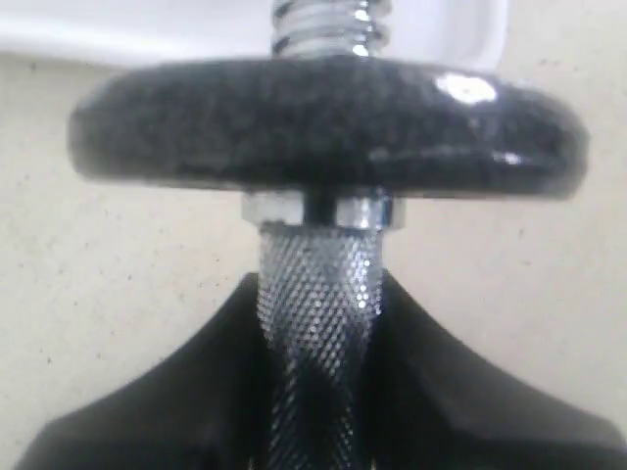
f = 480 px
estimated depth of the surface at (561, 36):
8.1 in
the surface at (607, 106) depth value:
7.8 in
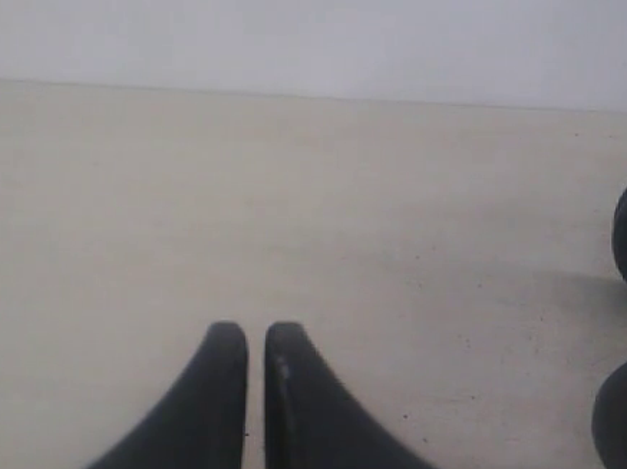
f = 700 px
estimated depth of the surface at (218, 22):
24.6 in
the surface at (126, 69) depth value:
25.7 in
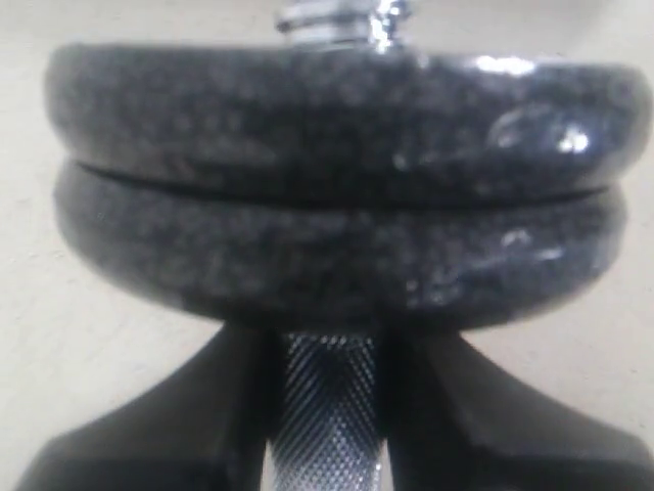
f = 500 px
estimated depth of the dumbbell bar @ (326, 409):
3.7 in
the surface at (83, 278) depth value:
7.5 in
